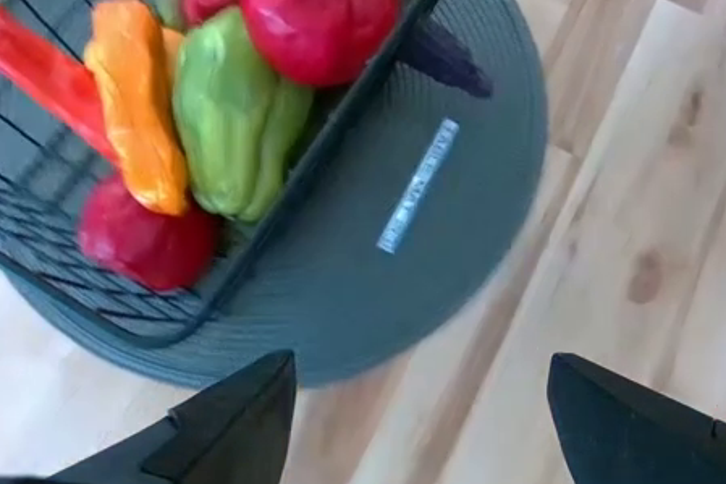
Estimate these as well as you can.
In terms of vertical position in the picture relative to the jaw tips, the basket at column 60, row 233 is further up.
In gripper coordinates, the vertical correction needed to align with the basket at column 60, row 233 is 2.2 cm down.
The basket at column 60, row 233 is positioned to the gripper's left.
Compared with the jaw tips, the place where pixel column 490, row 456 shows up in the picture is lower.
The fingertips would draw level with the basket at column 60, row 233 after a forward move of 21.0 cm.
